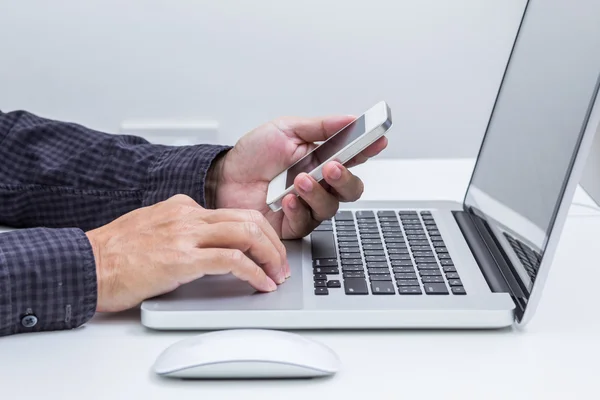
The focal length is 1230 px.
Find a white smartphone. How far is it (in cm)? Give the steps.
Pixel: (332, 151)
Endpoints: (267, 198), (390, 110)
Size in the image = sqrt((390 - 267)^2 + (198 - 110)^2) = 151 px
Physical size: about 11.3 cm
Distance = focal length * physical size / size in the image = 1230 * 11.3 / 151 = 92.0 cm
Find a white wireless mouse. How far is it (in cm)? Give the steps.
Pixel: (246, 357)
Endpoints: (156, 359), (336, 355)
Size in the image = sqrt((336 - 156)^2 + (359 - 355)^2) = 180 px
Physical size: about 10.8 cm
Distance = focal length * physical size / size in the image = 1230 * 10.8 / 180 = 73.8 cm
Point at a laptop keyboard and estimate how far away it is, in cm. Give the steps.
Pixel: (383, 256)
Endpoints: (311, 248), (453, 264)
Size in the image = sqrt((453 - 311)^2 + (264 - 248)^2) = 143 px
Physical size: about 10.4 cm
Distance = focal length * physical size / size in the image = 1230 * 10.4 / 143 = 89.5 cm
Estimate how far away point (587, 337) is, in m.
0.812
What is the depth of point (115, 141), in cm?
107.2
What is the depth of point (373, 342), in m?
0.799
